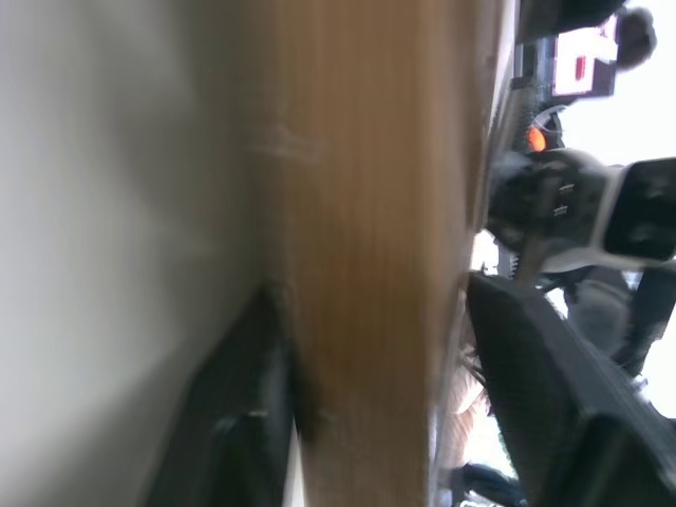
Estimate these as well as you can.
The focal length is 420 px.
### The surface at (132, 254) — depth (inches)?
3

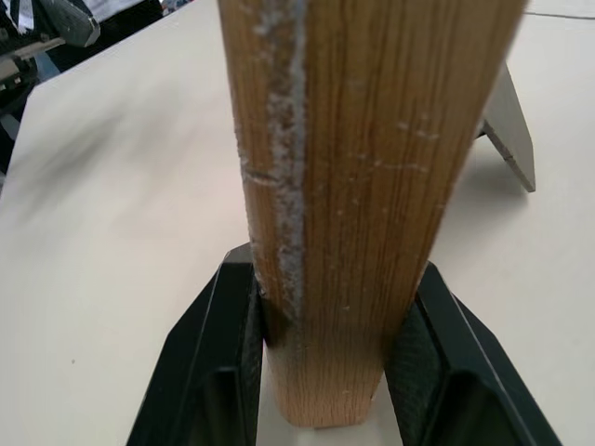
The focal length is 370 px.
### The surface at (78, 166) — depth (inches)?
12

